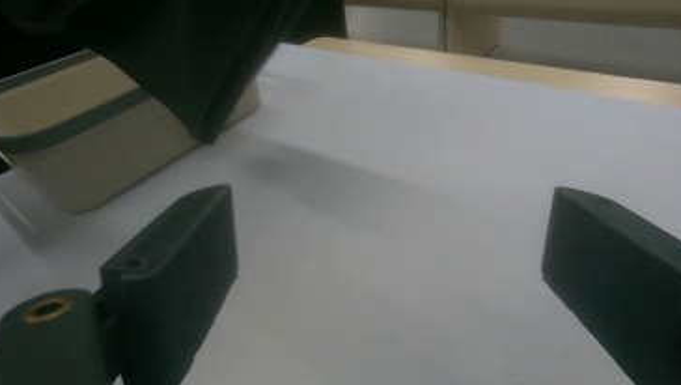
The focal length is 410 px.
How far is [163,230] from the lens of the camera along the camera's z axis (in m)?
0.077

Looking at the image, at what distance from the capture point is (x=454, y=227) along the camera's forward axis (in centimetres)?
30.1

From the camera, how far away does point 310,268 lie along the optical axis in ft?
0.954

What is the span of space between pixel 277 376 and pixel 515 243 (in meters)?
0.178

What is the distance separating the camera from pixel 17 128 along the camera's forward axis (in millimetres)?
455

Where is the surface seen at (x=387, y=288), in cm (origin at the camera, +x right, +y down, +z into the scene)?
(3.1, 6.3, 26.8)

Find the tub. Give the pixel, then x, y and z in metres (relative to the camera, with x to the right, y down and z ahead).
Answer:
(77, 131), at (-0.225, -0.052, 0.350)

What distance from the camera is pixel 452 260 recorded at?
10.89 inches

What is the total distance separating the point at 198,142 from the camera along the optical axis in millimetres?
442

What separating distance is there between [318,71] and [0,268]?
405mm

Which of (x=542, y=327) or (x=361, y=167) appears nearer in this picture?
(x=542, y=327)

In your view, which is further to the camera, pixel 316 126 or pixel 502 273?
pixel 316 126

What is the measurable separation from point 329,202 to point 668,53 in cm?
229.2

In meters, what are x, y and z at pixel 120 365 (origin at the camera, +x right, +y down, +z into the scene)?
(-0.037, 0.029, 0.069)

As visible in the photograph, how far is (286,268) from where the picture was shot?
0.965 feet

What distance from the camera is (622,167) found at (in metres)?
0.323

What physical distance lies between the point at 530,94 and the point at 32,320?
46.6 cm

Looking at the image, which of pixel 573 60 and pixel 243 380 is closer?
pixel 243 380

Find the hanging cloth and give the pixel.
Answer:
[209, 40]
